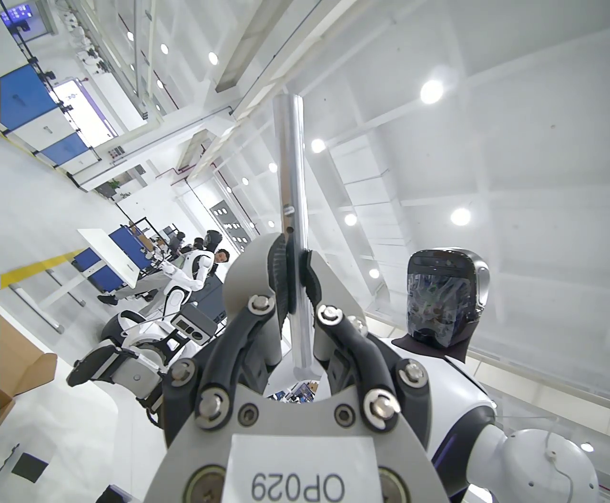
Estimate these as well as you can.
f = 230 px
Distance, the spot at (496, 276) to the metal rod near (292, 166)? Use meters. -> 4.094 m
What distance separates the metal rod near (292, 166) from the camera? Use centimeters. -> 11.6 cm
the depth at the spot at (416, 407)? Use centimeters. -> 6.3 cm
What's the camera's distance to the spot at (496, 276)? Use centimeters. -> 307.7 cm
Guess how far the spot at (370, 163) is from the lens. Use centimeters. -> 355.2 cm
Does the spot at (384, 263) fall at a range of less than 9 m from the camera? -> yes
